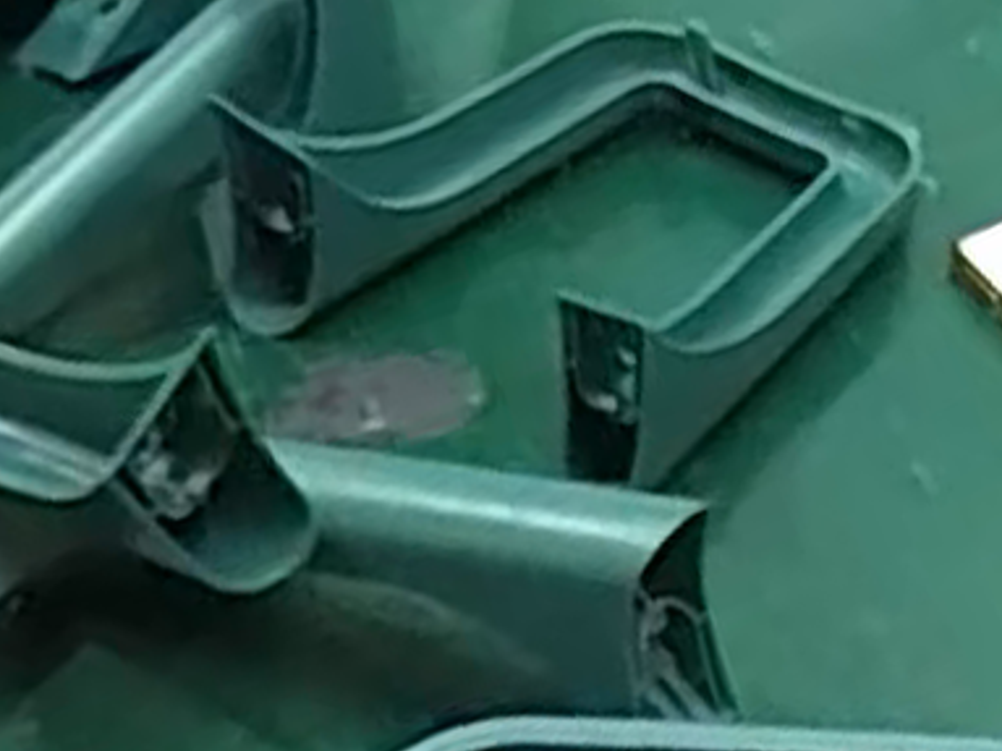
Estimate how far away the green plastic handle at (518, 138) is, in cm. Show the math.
Endpoints: (220, 218), (910, 218)
True size ≈ 17.5 cm
Apparent size = 910 − 220 = 690 px
Focal length ≈ 2060 px
Depth = focal length × true size / apparent size = 2060 × 17.5 / 690 = 52.2 cm
